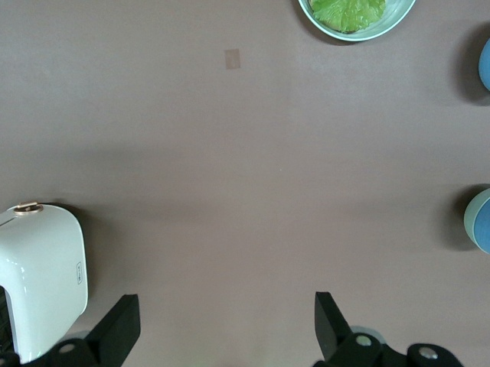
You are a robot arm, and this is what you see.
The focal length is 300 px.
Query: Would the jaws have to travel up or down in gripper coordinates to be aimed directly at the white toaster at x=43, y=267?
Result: down
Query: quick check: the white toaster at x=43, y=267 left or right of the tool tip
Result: left
